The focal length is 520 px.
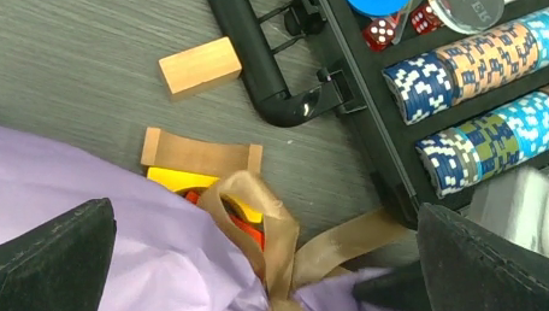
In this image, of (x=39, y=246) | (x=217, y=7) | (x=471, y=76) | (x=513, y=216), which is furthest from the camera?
(x=217, y=7)

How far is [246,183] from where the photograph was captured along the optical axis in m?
0.328

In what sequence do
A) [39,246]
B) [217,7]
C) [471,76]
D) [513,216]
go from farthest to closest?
[217,7] > [471,76] > [513,216] > [39,246]

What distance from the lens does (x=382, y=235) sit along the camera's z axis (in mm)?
364

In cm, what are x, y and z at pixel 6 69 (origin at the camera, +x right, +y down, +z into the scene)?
(-17.6, -5.7, 33.9)

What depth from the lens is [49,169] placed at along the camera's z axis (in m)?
0.257

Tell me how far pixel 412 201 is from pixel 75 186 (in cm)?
19.8

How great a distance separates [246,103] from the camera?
1.209 feet

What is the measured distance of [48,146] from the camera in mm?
272

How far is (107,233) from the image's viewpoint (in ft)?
0.479

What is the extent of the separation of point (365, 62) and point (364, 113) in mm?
34

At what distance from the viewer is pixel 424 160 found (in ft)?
1.072

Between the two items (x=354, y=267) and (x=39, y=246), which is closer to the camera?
(x=39, y=246)

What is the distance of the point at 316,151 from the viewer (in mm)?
374

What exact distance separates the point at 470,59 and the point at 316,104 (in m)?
0.103

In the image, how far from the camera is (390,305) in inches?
12.01

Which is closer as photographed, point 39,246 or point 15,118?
point 39,246

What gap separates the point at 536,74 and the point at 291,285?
224mm

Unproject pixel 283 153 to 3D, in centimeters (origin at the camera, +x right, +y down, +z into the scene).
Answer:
(0.6, -0.1, 36.9)

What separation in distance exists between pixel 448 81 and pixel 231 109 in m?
0.146

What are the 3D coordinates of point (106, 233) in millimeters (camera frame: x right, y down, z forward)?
(-47, 21, 144)

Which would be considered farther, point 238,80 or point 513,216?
point 238,80

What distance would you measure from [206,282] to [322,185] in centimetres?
13.5
